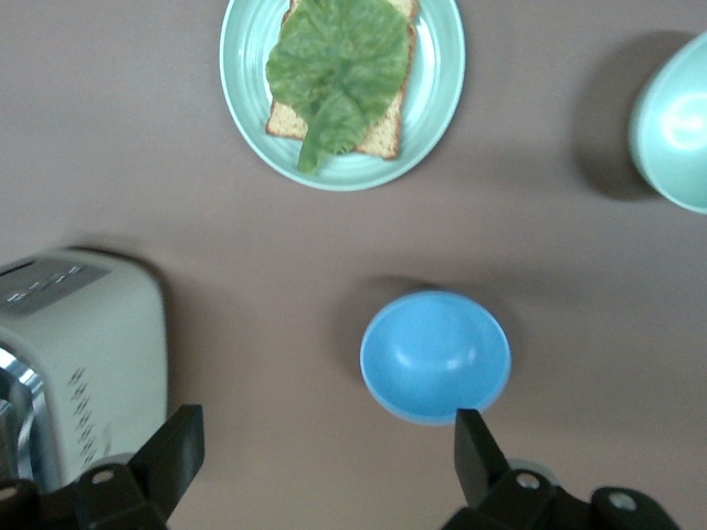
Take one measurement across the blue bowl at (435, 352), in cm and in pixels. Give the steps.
Real size ≈ 13.8 cm
Edge pixels: (360, 357), (509, 357)
Size in pixels = 509 − 360 = 149 px
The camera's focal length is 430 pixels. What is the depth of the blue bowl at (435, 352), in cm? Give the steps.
Distance = focal length × real size ÷ size in pixels = 430 × 13.8 ÷ 149 = 39.8 cm
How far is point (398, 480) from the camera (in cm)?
50.5
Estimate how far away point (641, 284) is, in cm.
40.2
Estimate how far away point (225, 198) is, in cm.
41.5
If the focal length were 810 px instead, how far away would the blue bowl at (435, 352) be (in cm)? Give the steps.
Distance = focal length × real size ÷ size in pixels = 810 × 13.8 ÷ 149 = 75.0 cm
